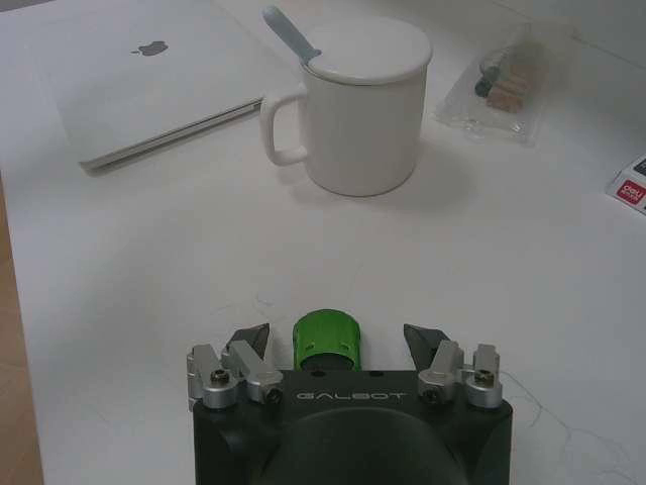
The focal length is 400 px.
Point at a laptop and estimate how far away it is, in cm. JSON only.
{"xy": [152, 82], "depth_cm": 39.1}
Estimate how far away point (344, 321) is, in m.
0.218
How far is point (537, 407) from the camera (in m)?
0.202
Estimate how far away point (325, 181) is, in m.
0.296
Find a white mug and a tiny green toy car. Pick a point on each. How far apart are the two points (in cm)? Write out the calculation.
White mug: pixel (363, 101), depth ≈ 23.9 cm
Tiny green toy car: pixel (325, 343), depth ≈ 20.8 cm
Gap in the image plane ≈ 14.1 cm
Depth gap = 23.9 − 20.8 = 3.1 cm
Straight-line distance = √(gap in the image plane² + depth gap²) = √(14.1² + 3.1²) = 14.4 cm
